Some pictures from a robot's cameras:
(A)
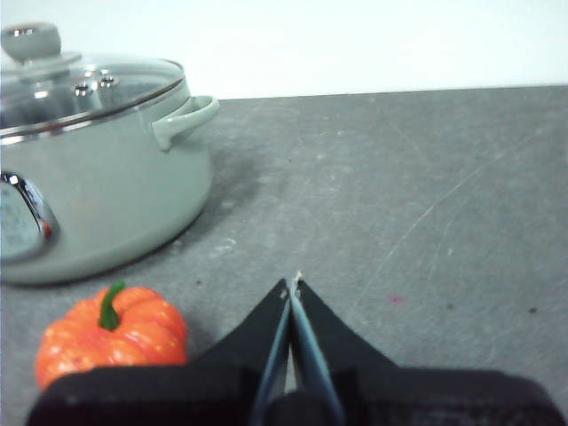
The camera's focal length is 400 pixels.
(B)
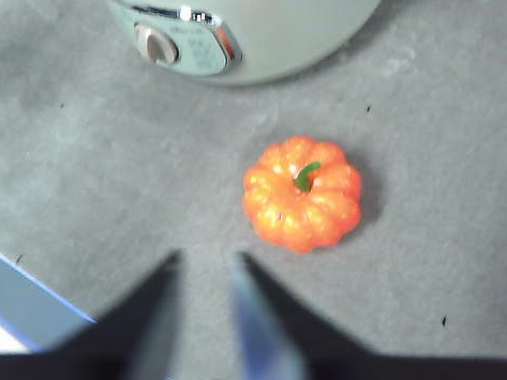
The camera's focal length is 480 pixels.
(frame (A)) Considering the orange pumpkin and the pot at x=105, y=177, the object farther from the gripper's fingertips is the pot.
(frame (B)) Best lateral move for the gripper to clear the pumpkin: left.
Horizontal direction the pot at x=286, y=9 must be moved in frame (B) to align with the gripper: left.
